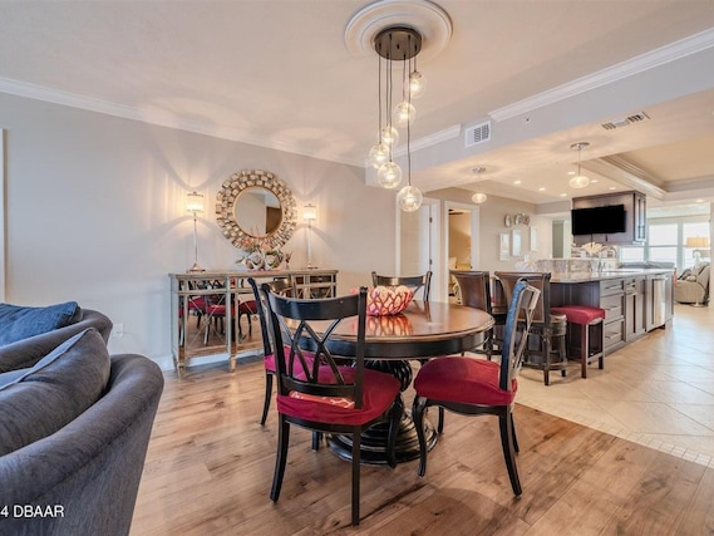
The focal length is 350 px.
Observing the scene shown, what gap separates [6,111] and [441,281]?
5.61 metres

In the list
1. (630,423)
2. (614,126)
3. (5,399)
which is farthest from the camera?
(614,126)

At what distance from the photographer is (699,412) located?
8.12 feet

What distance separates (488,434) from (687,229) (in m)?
11.6

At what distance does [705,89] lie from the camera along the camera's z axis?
2.19 metres

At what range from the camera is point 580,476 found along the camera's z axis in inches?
69.0

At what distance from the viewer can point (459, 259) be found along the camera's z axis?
30.2ft

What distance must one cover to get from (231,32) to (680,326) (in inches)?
283

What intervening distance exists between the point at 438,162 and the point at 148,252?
3180mm

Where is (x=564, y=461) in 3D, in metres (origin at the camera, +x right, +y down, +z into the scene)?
(1.12, 1.04, 1.89)

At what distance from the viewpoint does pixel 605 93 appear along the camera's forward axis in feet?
8.64

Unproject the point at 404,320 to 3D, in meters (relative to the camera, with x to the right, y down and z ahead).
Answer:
(0.26, 0.29, 1.91)

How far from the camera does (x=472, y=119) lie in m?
3.54

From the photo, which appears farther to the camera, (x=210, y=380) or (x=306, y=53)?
(x=210, y=380)

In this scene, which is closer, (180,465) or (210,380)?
(180,465)

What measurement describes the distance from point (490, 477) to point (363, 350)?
39.0 inches

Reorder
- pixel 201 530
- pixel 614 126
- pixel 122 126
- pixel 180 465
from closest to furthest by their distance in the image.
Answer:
pixel 201 530, pixel 180 465, pixel 614 126, pixel 122 126

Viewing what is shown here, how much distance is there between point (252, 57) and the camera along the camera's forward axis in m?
2.50

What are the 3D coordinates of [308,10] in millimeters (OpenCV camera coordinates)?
(-278, -1474, 2032)

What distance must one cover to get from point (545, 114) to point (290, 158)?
2.75 metres

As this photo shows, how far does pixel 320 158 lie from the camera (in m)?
4.54

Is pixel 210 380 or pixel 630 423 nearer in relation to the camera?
pixel 630 423

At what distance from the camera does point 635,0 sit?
1909mm
